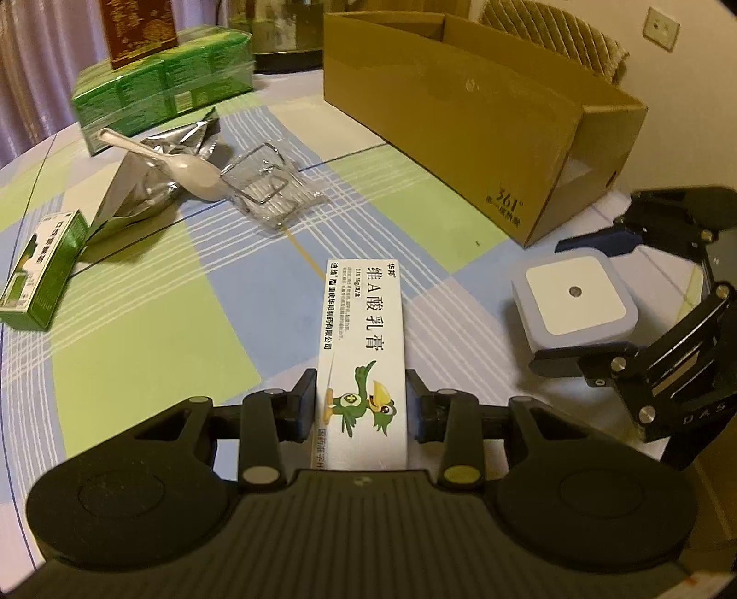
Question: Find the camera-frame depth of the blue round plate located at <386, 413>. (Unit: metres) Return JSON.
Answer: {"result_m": null}

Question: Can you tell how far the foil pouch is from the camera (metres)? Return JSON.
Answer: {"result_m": 0.234}

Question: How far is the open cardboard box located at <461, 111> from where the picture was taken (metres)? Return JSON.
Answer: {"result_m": 0.238}

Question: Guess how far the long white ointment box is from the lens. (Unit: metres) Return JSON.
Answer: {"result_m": 0.150}

